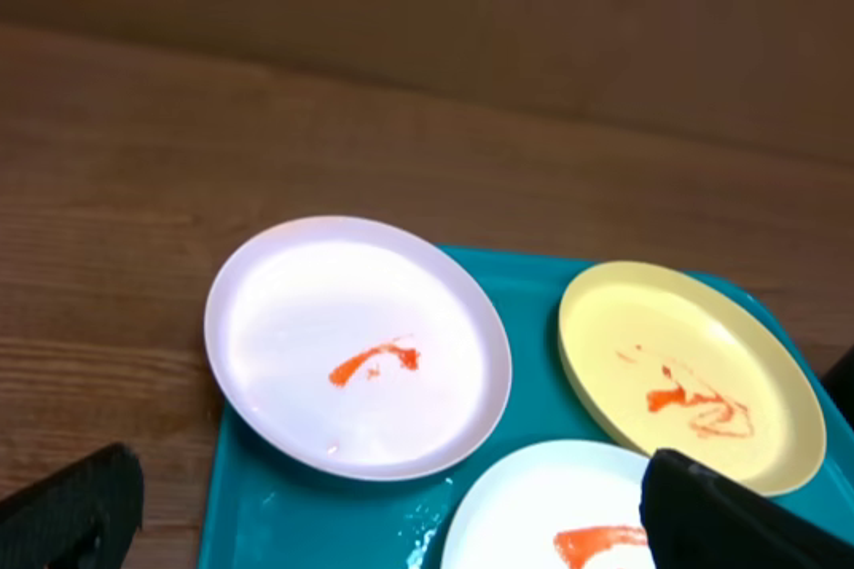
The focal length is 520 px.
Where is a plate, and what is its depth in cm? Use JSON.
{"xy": [360, 353], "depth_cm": 31.6}
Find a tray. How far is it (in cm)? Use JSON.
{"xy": [300, 520], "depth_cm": 25.6}
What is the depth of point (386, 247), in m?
0.36
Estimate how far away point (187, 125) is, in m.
0.46
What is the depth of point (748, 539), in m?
0.07
